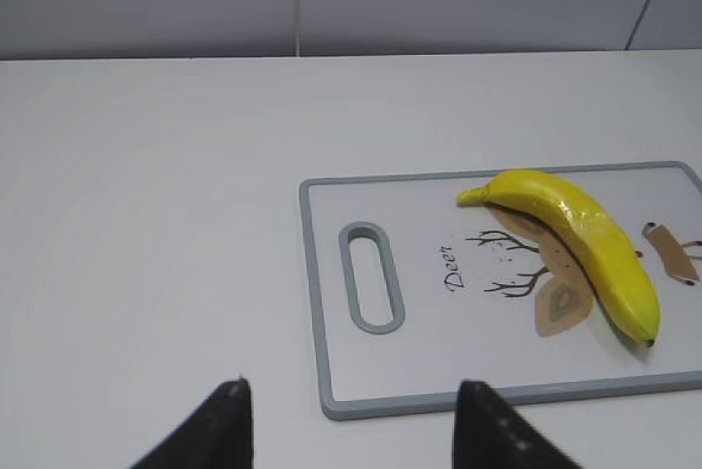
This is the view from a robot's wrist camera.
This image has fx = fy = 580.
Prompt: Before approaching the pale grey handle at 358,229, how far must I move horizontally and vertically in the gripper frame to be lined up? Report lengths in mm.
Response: right 10, then down 66

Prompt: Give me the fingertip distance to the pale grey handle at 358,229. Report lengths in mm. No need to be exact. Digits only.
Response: 372

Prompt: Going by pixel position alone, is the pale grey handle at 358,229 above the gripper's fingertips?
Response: yes

